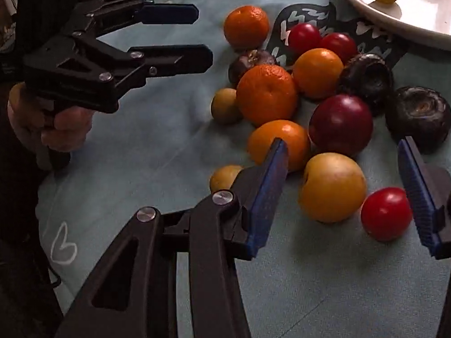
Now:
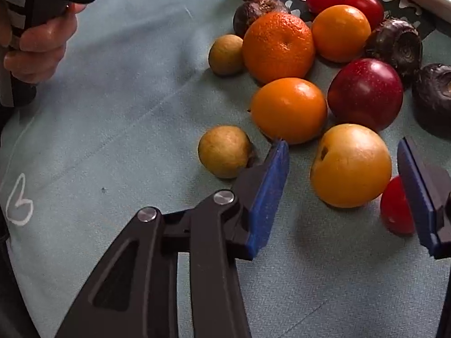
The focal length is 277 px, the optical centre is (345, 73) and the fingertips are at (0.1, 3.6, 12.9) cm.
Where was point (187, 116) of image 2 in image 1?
[200, 160]
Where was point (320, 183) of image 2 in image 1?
[307, 203]
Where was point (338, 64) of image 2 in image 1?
[318, 100]
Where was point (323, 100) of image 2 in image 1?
[305, 135]
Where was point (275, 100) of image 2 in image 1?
[265, 140]
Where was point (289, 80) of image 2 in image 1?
[275, 123]
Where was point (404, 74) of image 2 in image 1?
[376, 100]
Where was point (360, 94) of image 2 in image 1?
[334, 126]
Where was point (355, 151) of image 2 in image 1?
[332, 175]
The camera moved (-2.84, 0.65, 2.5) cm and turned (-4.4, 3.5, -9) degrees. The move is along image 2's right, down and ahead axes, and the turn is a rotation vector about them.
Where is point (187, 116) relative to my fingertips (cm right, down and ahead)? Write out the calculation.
Match in image 1: (200, 160)
Lens distortion: too large to triangulate
Depth by eye ≈ 14.7 cm
Right of the camera ≈ -9.6 cm
Down from the camera ≈ 2.6 cm
From the fingertips = (right, down, depth) - fingertips = (-9.6, 2.6, 14.7) - (0.1, 3.6, 12.9) = (-9.7, -1.0, 1.8) cm
Between the fingers? no
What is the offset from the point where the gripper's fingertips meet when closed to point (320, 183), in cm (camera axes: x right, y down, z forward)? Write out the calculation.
Match in image 1: (307, 203)
Lens distortion: too large to triangulate
Depth by eye ≈ 11.2 cm
Right of the camera ≈ -1.1 cm
Down from the camera ≈ 4.7 cm
From the fingertips = (right, down, depth) - fingertips = (-1.1, 4.7, 11.2) - (0.1, 3.6, 12.9) = (-1.2, 1.1, -1.7) cm
Between the fingers? yes
